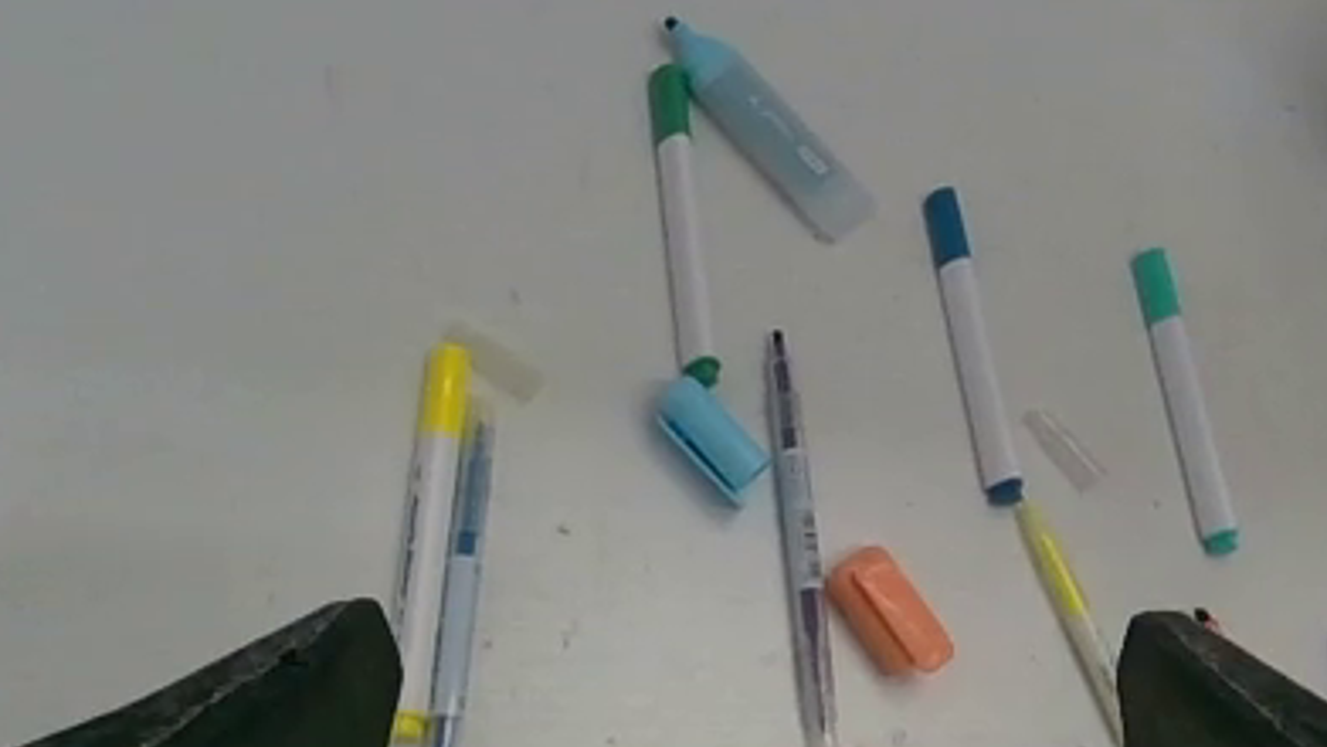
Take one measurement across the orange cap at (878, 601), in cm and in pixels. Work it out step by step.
Real size: about 4.4 cm
Opposite edges: (846, 557), (927, 670)
Apparent size = sqrt((927 - 846)^2 + (670 - 557)^2) = 139 px
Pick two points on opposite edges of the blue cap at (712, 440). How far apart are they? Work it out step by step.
Real size: about 4.1 cm
Opposite edges: (664, 387), (749, 480)
Apparent size = sqrt((749 - 664)^2 + (480 - 387)^2) = 126 px
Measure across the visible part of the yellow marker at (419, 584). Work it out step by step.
Real size: about 12.4 cm
Opposite edges: (399, 738), (451, 341)
Apparent size = sqrt((451 - 399)^2 + (738 - 341)^2) = 400 px
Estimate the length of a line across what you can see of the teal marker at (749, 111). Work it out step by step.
Real size: about 10.2 cm
Opposite edges: (666, 21), (855, 226)
Apparent size = sqrt((855 - 666)^2 + (226 - 21)^2) = 279 px
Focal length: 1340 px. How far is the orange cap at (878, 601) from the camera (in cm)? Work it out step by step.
Distance = focal length * real size / apparent size = 1340 * 4.4 / 139 = 42.4 cm
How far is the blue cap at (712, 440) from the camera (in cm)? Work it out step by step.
Distance = focal length * real size / apparent size = 1340 * 4.1 / 126 = 43.6 cm
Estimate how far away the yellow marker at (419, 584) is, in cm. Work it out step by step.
Distance = focal length * real size / apparent size = 1340 * 12.4 / 400 = 41.5 cm
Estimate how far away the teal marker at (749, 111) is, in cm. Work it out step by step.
Distance = focal length * real size / apparent size = 1340 * 10.2 / 279 = 49.0 cm
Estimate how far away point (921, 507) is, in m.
0.461
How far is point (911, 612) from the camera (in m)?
0.430
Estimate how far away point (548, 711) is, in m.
0.399
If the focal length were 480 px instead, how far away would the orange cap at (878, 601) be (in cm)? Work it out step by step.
Distance = focal length * real size / apparent size = 480 * 4.4 / 139 = 15.2 cm
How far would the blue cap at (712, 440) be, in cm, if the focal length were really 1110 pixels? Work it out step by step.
Distance = focal length * real size / apparent size = 1110 * 4.1 / 126 = 36.1 cm
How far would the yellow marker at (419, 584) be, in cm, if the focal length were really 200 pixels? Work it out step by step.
Distance = focal length * real size / apparent size = 200 * 12.4 / 400 = 6.2 cm
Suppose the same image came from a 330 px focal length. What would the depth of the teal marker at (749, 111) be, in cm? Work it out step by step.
Distance = focal length * real size / apparent size = 330 * 10.2 / 279 = 12.1 cm
